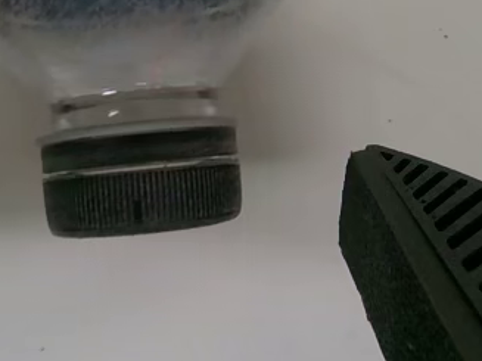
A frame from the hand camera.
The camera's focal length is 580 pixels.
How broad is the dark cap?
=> 19 mm
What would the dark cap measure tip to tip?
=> 39 mm
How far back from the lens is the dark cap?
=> 109 mm
